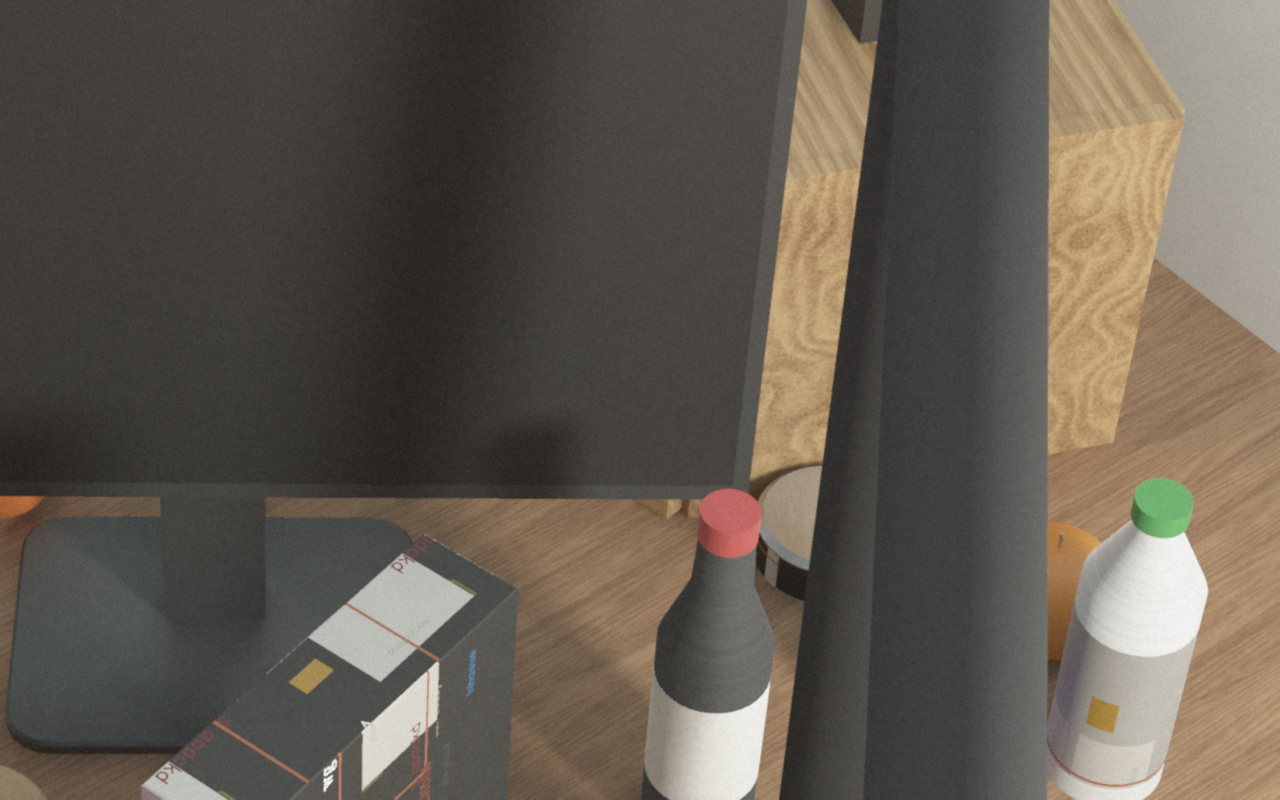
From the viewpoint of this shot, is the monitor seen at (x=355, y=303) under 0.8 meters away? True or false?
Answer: False.
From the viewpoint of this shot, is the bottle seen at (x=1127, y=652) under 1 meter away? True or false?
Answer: False.
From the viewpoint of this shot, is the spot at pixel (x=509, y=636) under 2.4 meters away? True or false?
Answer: True.
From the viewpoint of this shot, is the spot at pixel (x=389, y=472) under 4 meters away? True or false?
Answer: True.
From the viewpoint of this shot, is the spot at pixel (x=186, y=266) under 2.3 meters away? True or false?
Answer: True.
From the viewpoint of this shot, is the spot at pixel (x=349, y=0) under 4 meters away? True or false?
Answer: True.
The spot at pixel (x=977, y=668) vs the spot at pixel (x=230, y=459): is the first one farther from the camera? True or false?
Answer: False.
